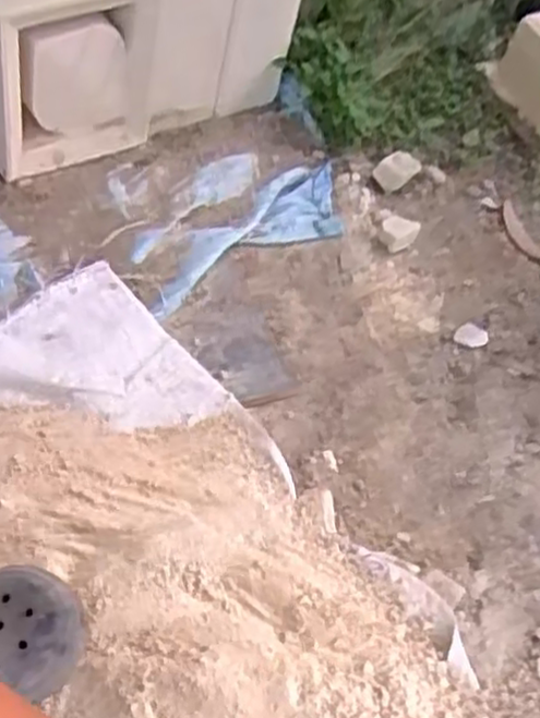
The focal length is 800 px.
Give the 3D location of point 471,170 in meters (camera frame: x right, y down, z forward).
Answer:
(0.268, -0.244, 1.272)

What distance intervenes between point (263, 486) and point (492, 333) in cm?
38.7

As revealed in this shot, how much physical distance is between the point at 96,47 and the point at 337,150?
0.351 m

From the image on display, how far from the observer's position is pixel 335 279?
42.13 inches

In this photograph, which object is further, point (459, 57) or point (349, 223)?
point (459, 57)

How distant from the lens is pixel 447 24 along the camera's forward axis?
1.409 meters

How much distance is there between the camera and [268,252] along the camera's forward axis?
106.6cm

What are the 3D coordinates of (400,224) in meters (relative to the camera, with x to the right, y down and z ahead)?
(0.157, -0.157, 1.126)

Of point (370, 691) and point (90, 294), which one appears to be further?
point (90, 294)

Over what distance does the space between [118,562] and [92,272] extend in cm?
38.6

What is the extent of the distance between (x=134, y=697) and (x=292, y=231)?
670 mm

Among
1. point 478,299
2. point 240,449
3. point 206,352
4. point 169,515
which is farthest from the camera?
point 478,299

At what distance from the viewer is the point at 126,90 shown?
1.109 m

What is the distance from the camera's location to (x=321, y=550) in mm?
753

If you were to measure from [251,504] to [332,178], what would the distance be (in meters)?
0.549

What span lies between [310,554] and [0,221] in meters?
0.545

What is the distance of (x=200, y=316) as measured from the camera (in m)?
0.951

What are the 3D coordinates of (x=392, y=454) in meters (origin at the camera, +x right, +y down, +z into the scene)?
(0.130, 0.108, 0.900)

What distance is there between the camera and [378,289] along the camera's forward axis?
3.529 feet

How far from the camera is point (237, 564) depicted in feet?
2.255

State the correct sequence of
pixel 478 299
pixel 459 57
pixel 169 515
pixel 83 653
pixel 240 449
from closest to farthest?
1. pixel 83 653
2. pixel 169 515
3. pixel 240 449
4. pixel 478 299
5. pixel 459 57

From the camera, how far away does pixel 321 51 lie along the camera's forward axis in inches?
48.47

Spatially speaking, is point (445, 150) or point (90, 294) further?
point (445, 150)
